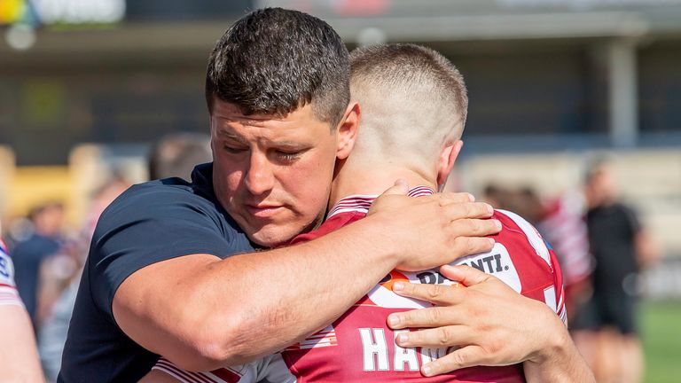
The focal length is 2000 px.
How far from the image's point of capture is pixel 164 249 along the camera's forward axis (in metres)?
4.14

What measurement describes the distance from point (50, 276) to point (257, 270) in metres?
11.4

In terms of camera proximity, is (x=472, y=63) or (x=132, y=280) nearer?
(x=132, y=280)

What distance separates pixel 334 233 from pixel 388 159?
56 centimetres

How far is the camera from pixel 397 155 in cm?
477

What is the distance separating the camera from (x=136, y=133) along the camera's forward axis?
136ft

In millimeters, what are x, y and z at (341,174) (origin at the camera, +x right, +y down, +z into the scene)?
(3, -42, 4816)

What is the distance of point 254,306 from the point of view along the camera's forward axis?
3.90 meters

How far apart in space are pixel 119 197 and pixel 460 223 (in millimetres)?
776

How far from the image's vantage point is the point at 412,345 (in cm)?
427

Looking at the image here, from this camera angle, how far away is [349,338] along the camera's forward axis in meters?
4.22

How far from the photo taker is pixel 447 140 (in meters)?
4.96

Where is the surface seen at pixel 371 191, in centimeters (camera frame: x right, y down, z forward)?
(7, 0, 471)

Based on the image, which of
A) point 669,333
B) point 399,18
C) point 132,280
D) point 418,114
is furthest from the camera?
point 399,18

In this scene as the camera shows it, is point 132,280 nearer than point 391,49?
Yes

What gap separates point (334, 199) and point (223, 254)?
63 centimetres

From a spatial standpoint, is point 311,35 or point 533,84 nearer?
point 311,35

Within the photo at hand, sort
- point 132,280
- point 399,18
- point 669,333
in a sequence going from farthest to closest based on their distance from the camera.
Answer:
point 399,18, point 669,333, point 132,280

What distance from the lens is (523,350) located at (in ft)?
14.8

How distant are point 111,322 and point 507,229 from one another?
99 centimetres

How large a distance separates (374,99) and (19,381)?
1.28m

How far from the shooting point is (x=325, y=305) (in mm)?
4043

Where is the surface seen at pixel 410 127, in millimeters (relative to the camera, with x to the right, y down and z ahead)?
(170, -155, 4820)
